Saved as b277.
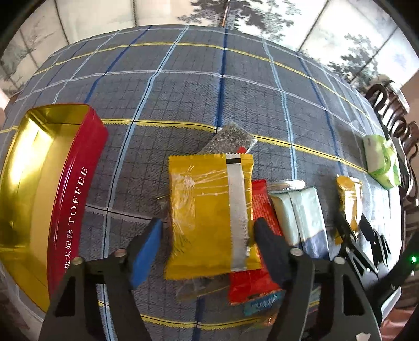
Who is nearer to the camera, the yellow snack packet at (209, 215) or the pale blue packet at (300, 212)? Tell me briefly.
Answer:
Closer: the yellow snack packet
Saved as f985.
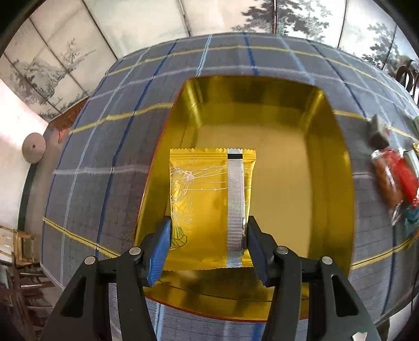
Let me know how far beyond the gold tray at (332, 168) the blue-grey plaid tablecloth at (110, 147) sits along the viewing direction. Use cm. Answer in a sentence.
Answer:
It's 8.8 centimetres farther away.
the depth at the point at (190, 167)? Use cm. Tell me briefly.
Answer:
11.9 centimetres from the camera.
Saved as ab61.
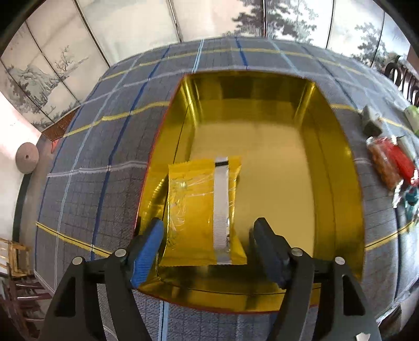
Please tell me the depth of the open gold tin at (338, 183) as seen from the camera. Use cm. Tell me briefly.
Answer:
12.4 centimetres or so.
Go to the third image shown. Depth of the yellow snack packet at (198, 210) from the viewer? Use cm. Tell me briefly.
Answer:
Approximately 13.1 centimetres.
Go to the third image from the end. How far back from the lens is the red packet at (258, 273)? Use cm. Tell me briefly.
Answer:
About 10.5 centimetres.
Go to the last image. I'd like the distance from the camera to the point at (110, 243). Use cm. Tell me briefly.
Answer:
About 14.7 centimetres.
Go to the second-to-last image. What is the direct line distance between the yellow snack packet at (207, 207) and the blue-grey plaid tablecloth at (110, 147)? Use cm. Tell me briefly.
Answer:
About 20.4 centimetres, straight-line.
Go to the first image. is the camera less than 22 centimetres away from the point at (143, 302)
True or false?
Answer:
true
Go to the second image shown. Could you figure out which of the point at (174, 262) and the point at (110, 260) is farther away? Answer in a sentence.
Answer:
I think the point at (174, 262).
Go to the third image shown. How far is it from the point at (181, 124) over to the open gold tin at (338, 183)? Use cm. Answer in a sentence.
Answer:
That's roughly 18.6 centimetres.
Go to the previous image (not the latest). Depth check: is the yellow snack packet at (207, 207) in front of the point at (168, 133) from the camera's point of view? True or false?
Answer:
true
